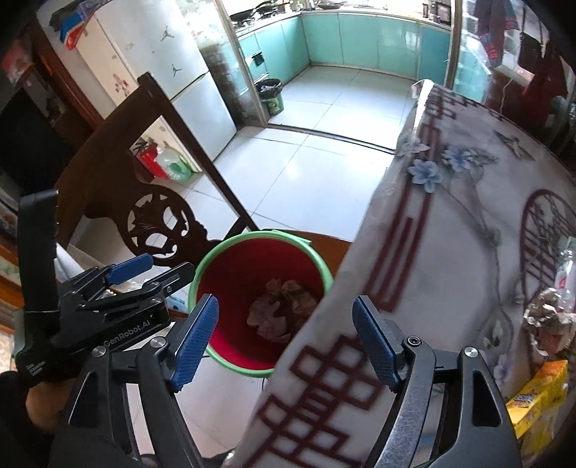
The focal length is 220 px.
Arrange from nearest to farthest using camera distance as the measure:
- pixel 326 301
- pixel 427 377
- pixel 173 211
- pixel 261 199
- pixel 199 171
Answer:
pixel 427 377, pixel 326 301, pixel 173 211, pixel 261 199, pixel 199 171

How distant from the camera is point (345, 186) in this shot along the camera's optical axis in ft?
3.935

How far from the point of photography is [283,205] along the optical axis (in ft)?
4.044

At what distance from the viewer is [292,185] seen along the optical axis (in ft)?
4.205

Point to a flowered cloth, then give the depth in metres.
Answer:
(450, 234), 0.228 metres

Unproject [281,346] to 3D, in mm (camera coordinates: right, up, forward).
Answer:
(-7, -255, 467)

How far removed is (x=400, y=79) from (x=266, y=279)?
248.3cm

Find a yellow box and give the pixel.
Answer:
(540,400)

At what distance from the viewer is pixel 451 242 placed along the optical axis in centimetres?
22.3

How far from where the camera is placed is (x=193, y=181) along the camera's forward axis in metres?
1.527

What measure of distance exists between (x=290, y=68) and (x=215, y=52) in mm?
1069

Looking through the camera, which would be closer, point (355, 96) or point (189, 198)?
point (189, 198)

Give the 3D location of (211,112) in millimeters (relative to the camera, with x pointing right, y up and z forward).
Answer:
(-517, 883, 1342)

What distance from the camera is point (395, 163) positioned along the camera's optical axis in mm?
314

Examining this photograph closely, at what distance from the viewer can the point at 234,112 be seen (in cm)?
162.2

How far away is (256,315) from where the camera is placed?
513 mm

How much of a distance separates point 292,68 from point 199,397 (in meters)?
2.880

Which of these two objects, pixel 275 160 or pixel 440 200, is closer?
pixel 440 200

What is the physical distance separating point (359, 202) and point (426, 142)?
847mm

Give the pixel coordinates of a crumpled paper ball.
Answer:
(547, 320)

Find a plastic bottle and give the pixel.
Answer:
(567, 274)
